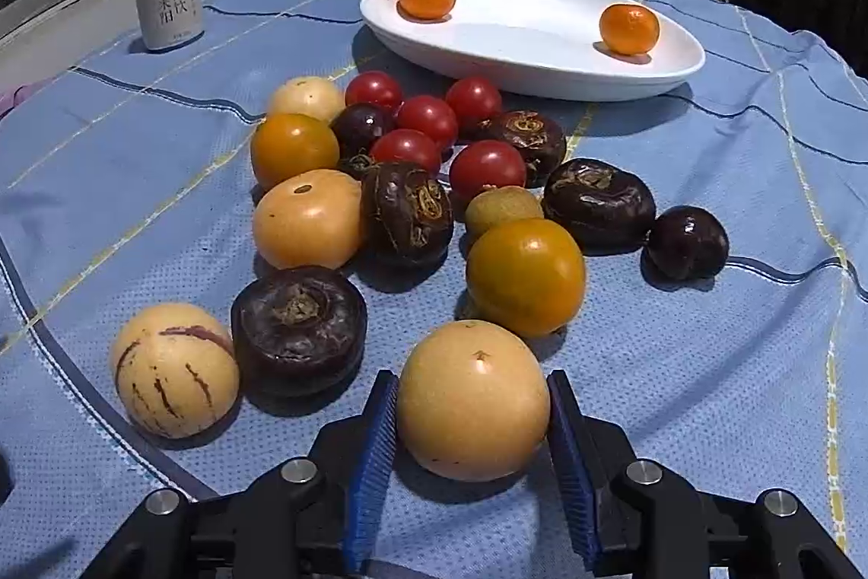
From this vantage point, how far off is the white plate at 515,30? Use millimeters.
approximately 350 mm

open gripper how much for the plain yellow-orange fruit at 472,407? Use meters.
approximately 0.035 m

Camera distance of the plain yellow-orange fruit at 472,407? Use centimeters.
approximately 9.9 cm

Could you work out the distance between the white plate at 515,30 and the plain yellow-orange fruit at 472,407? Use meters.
approximately 0.338 m

